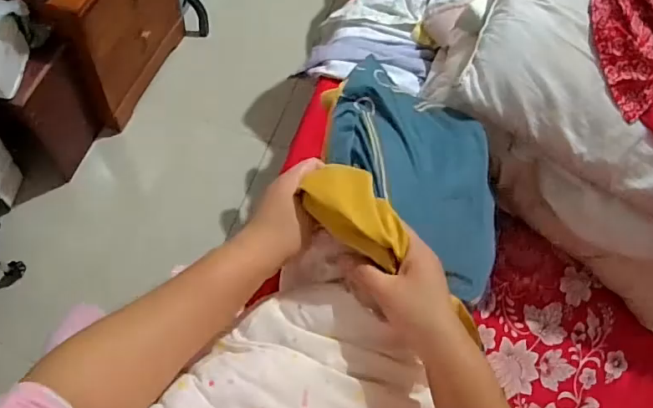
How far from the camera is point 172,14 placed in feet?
4.61

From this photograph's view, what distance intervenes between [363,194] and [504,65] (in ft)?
0.98

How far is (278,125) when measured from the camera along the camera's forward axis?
4.650ft

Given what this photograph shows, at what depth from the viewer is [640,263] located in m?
0.72

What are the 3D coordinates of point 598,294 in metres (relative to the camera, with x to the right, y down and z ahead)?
(0.485, 0.154, 0.804)

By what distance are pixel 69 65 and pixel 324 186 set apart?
0.92m

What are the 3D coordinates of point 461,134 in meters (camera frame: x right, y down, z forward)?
(0.165, -0.083, 0.602)

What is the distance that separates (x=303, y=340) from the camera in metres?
0.45

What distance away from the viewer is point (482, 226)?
0.63 meters

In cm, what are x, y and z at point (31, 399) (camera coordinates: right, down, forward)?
(-20.8, 14.4, 30.7)

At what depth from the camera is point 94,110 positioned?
121.6 centimetres

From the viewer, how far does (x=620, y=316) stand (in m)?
0.80

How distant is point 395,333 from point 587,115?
1.329 feet

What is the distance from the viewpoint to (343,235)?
43.6 cm

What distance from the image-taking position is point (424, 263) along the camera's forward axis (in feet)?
1.42

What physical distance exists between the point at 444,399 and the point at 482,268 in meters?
0.28

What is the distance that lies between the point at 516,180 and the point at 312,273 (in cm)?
40.0
